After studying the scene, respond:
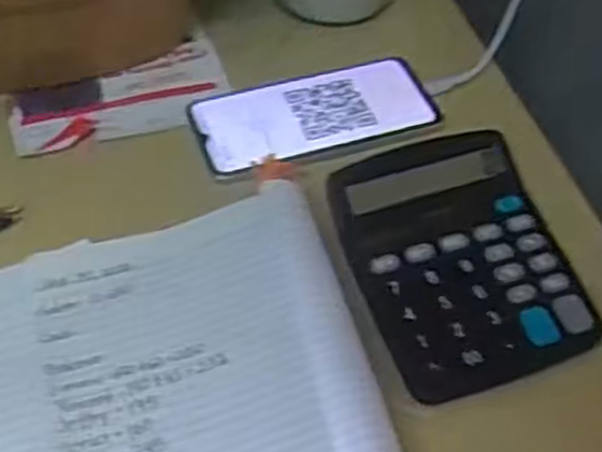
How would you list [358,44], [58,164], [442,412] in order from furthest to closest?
1. [358,44]
2. [58,164]
3. [442,412]

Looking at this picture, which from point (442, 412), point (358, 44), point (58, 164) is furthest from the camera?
point (358, 44)

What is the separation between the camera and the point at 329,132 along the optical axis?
0.547 meters

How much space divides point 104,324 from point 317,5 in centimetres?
28.5

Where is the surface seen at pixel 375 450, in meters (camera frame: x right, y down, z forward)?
(0.034, 0.101, 0.384)

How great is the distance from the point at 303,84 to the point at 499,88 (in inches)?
5.27

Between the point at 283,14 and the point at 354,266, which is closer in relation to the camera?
the point at 354,266

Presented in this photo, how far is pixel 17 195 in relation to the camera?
0.533 metres

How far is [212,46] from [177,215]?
155 millimetres

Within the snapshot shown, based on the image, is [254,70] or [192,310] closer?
[192,310]

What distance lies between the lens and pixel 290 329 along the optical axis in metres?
0.430

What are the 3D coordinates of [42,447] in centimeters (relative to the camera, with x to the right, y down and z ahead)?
(-12.3, 10.5, 41.5)

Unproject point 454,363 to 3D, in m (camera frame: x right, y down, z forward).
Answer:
(0.079, 0.070, 0.434)

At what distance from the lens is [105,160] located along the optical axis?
54.5 cm

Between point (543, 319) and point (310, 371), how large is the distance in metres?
0.131

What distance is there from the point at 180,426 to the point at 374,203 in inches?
6.27

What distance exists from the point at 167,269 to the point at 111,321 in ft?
0.132

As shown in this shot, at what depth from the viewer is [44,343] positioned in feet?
1.477

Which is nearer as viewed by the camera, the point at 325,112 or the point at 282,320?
the point at 282,320

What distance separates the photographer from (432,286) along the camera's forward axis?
0.456 metres

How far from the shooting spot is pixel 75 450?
414 millimetres

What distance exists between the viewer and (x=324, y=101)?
1.863 feet

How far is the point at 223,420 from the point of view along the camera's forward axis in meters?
0.415
